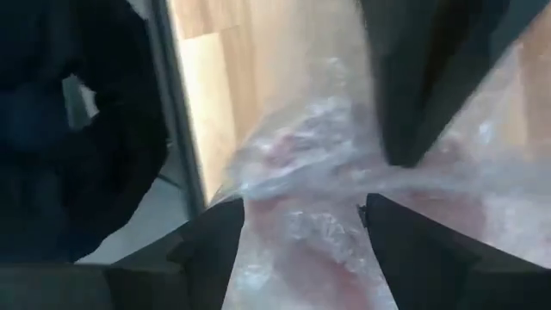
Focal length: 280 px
Can you tell how far point (536, 82) is from the camera? Report lengths in inches.
Approx. 6.7 in.

How far off is point (400, 60) from whoever took this picture? Report lengths in inches.
Approx. 2.7 in.

how far away is point (207, 124) from the camera in this shot
Report lengths in inches.
Approx. 8.4 in.

Is it point (435, 69) or point (74, 282) that's farther from the camera?
Point (435, 69).

How far apart, point to point, are point (435, 69) and point (74, 282)? Report lengths in inches.
Approx. 3.2 in.

Straight-line distance, point (380, 92) to point (400, 60)? Report lengths in inches.
Approx. 0.4 in.

Calculate the distance from point (207, 124) to point (419, 267). Report lengths in inches.
Approx. 6.9 in.

